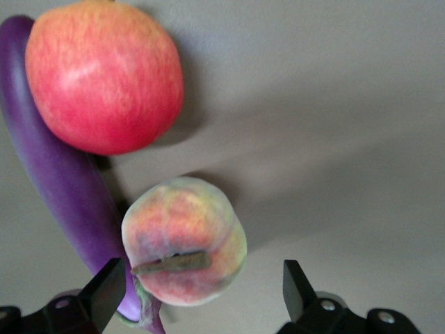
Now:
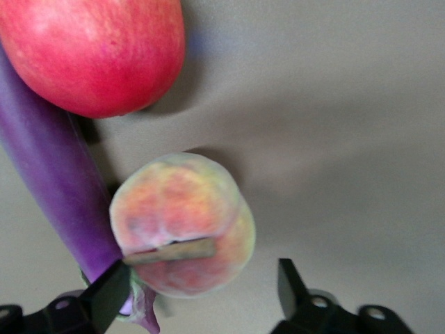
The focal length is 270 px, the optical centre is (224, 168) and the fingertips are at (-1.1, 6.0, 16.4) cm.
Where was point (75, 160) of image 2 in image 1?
[91, 188]
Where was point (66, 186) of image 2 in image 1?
[83, 211]
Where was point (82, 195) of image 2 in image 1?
[97, 218]
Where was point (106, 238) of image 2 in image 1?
[117, 254]
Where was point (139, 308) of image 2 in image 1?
[146, 315]
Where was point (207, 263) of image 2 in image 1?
[203, 274]
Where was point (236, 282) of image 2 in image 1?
[235, 290]
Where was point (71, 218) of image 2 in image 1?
[87, 238]
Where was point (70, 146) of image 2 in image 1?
[86, 176]
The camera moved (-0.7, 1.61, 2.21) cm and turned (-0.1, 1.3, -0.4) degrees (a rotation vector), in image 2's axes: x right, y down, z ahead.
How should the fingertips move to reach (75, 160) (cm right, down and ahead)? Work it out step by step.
Match in image 1: (91, 188)
Lens distortion: small
With the camera's turn undone = (91, 188) rotated by (0.1, -1.3, 0.4) degrees = (83, 187)
Shift in y = 187 − 160 = 27 px
Pixels from centre = 187 − 168 = 19 px
Depth = (focal length × move down − pixels from centre × move ahead) / shift = (270 × 1.61 − 19 × 2.21) / 27 = (434.7 − 41.99) / 27 = 392.71 / 27 = 14.5 cm
Right of the camera = (x − centre x) × depth / focal length = (75 − 224) × 14.5 / 270 = -8.0 cm
Down from the camera = (y − centre y) × depth / focal length = (160 − 168) × 14.5 / 270 = -0.4 cm
Offset = (right, down, depth) − fingertips = (-8.0, -0.4, 14.5) − (-1.1, 6.0, 16.4) = (-6.9, -6.4, -1.9) cm
Would the fingertips close on that exact spot? no
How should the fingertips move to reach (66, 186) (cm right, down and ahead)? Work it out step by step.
Match in image 1: (83, 211)
Lens distortion: small
With the camera's turn undone = (83, 211) rotated by (0.1, -1.3, 0.4) degrees = (75, 210)
Shift in y = 210 − 186 = 24 px
Pixels from centre = 210 − 168 = 42 px
Depth = (focal length × move down − pixels from centre × move ahead) / shift = (270 × 1.61 − 42 × 2.21) / 24 = (434.7 − 92.82) / 24 = 341.88 / 24 = 14.2 cm
Right of the camera = (x − centre x) × depth / focal length = (66 − 224) × 14.2 / 270 = -8.3 cm
Down from the camera = (y − centre y) × depth / focal length = (186 − 168) × 14.2 / 270 = 0.9 cm
Offset = (right, down, depth) − fingertips = (-8.3, 0.9, 14.2) − (-1.1, 6.0, 16.4) = (-7.2, -5.1, -2.2) cm
Would the fingertips close on that exact spot? no
